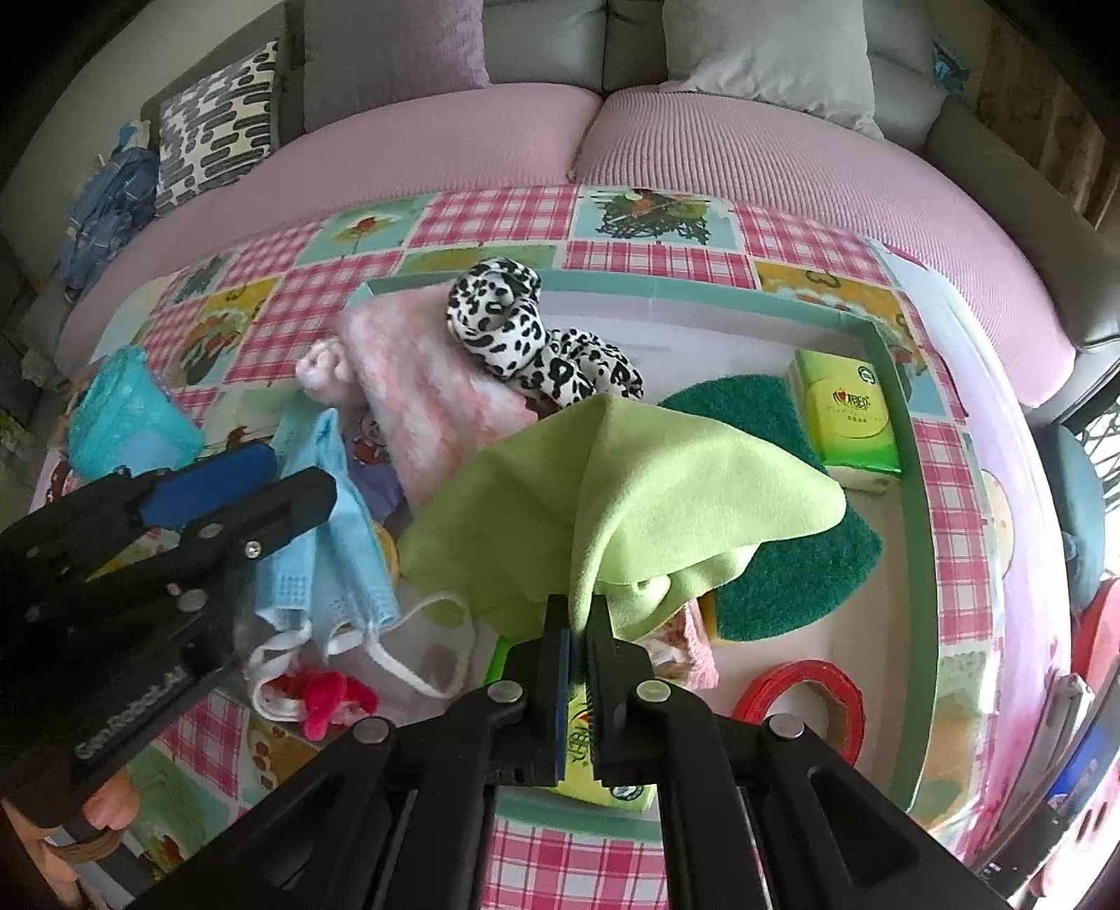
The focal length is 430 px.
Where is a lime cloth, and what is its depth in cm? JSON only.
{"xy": [647, 507], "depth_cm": 10.6}
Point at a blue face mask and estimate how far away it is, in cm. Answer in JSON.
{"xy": [324, 589], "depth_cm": 12.8}
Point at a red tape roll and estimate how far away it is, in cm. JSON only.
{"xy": [826, 677], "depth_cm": 12.3}
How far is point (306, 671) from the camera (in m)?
0.13
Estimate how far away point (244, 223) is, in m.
0.37
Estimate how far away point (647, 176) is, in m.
0.32
